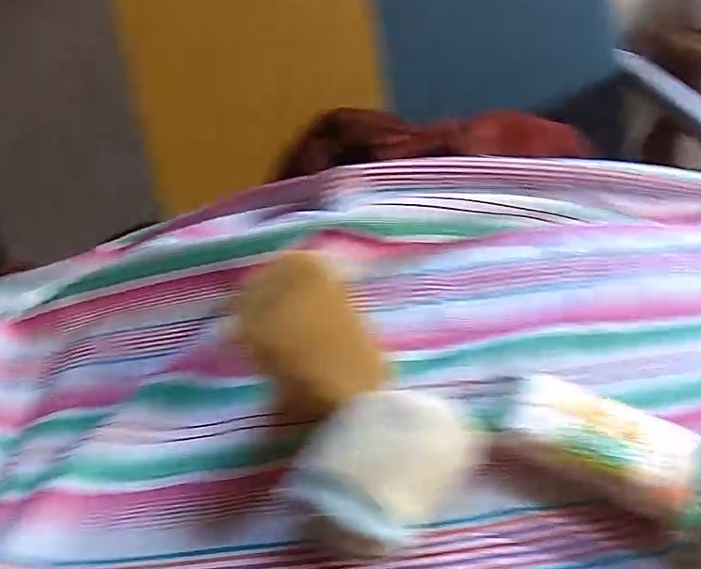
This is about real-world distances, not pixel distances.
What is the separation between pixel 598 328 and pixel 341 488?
0.186 meters

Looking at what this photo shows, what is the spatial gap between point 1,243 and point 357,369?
3.198 feet

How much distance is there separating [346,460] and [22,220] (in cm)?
96.9

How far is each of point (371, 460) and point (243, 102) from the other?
75.4cm

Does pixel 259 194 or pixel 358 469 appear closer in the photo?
pixel 358 469

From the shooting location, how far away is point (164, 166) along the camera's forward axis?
90.3cm

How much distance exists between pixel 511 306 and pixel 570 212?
5.05 inches

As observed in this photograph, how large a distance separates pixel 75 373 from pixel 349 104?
0.630m

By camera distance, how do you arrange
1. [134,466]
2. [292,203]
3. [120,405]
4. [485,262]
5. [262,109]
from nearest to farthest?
[134,466] < [120,405] < [485,262] < [292,203] < [262,109]

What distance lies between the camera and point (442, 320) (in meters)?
0.333

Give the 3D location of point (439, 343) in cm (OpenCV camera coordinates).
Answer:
(4.9, 3.2, 31.7)

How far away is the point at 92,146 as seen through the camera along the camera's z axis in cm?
89.1

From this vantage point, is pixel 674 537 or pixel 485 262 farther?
pixel 485 262

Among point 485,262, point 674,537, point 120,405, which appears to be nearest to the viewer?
point 674,537

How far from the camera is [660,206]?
43.0cm

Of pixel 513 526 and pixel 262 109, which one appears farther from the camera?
pixel 262 109

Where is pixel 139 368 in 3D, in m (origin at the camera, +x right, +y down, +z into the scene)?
(-0.130, 0.047, 0.340)

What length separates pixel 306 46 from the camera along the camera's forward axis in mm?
819

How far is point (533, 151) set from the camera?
2.055ft

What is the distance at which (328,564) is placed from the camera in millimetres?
217

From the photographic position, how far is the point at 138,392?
0.983 ft

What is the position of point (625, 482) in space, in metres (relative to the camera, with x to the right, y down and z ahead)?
(0.116, 0.078, 0.214)

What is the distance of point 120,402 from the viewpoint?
31.6 centimetres
